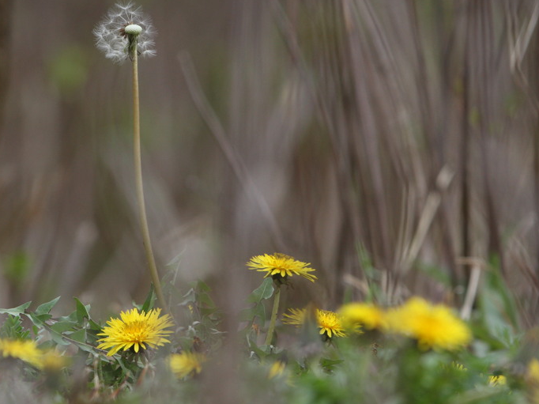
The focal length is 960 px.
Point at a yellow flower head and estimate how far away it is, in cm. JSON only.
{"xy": [429, 324], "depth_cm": 38.3}
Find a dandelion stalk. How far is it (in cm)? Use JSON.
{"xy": [118, 48], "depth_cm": 49.6}
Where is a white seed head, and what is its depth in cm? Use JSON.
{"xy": [123, 32], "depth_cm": 47.4}
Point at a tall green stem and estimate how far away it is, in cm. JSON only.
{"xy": [137, 174], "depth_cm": 46.2}
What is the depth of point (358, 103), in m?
0.70
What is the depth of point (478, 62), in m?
0.69
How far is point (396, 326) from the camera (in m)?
0.38
